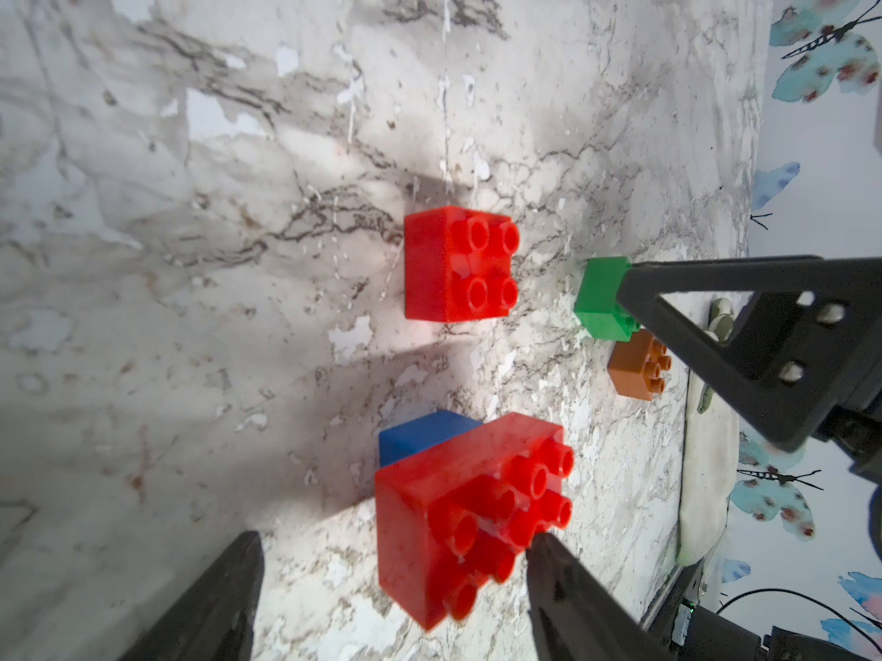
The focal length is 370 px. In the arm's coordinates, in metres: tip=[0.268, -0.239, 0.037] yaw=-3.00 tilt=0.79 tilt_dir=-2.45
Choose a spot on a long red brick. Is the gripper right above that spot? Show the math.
Long red brick: at (469, 514)
Where the gripper would land: (392, 547)
Error right in the image ≈ 0.008 m
Error up in the image ≈ 0.013 m
Image right, in the arm's axes = (cos(yaw), sin(yaw)) = (cos(-3.00), sin(-3.00)) = (-0.990, -0.141)
Image up, in the arm's axes = (-sin(yaw), cos(yaw)) = (0.141, -0.990)
Move = error right × image right + error up × image up = 0.008 × (-0.990, -0.141) + 0.013 × (0.141, -0.990) = (-0.006, -0.014) m
New position = tip + move = (0.268, -0.239) + (-0.006, -0.014) = (0.262, -0.253) m
Length of the move = √((-0.006)² + (-0.014)²) = 0.015 m
Lined up (within 0.02 m)? 0.015 < 0.02, so yes
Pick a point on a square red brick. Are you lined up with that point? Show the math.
Square red brick: at (455, 263)
Where the gripper would land: (392, 547)
Error right in the image ≈ 0.026 m
Error up in the image ≈ 0.069 m
Image right, in the arm's axes = (cos(yaw), sin(yaw)) = (cos(-3.00), sin(-3.00)) = (-0.990, -0.141)
Image up, in the arm's axes = (-sin(yaw), cos(yaw)) = (0.141, -0.990)
Move = error right × image right + error up × image up = 0.026 × (-0.990, -0.141) + 0.069 × (0.141, -0.990) = (-0.016, -0.072) m
New position = tip + move = (0.268, -0.239) + (-0.016, -0.072) = (0.252, -0.311) m
Length of the move = √((-0.016)² + (-0.072)²) = 0.074 m
Lined up (within 0.02 m)? 0.074 ≥ 0.02, so no
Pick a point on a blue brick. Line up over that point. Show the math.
Blue brick: at (425, 437)
Where the gripper would land: (392, 547)
Error right in the image ≈ 0.022 m
Error up in the image ≈ 0.019 m
Image right, in the arm's axes = (cos(yaw), sin(yaw)) = (cos(-3.00), sin(-3.00)) = (-0.990, -0.141)
Image up, in the arm's axes = (-sin(yaw), cos(yaw)) = (0.141, -0.990)
Move = error right × image right + error up × image up = 0.022 × (-0.990, -0.141) + 0.019 × (0.141, -0.990) = (-0.019, -0.022) m
New position = tip + move = (0.268, -0.239) + (-0.019, -0.022) = (0.249, -0.261) m
Length of the move = √((-0.019)² + (-0.022)²) = 0.029 m
Lined up before moving (within 0.02 m)? 0.029 ≥ 0.02, so no
